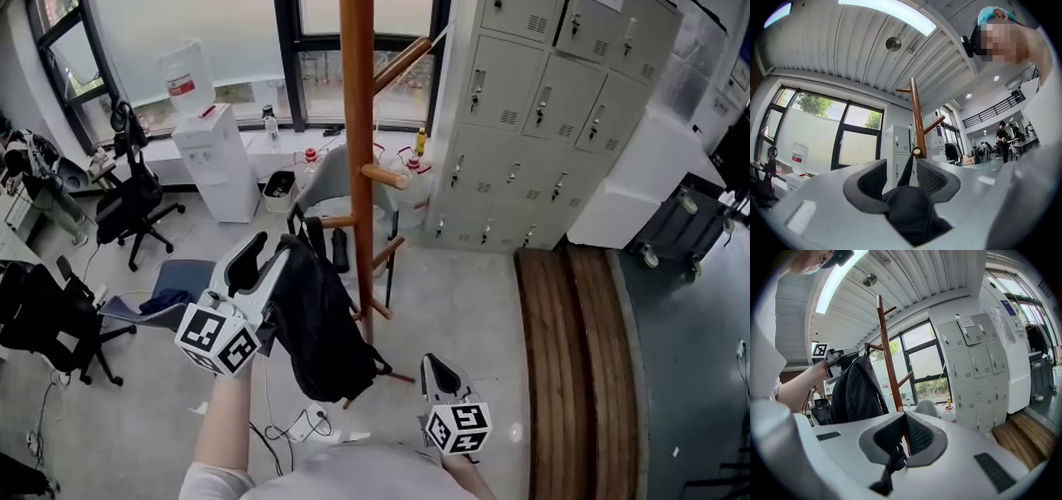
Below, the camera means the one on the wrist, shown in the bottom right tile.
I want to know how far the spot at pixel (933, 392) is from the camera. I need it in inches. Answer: Approximately 72.7 inches.
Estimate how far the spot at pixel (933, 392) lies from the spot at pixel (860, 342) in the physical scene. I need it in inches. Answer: Approximately 120.5 inches.
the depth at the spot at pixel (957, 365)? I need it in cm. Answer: Approximately 88.4 centimetres.
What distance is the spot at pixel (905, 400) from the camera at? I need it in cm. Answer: Approximately 223.1 centimetres.
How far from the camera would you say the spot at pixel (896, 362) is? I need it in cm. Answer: Approximately 227.7 centimetres.
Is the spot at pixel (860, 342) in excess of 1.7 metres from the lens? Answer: Yes.
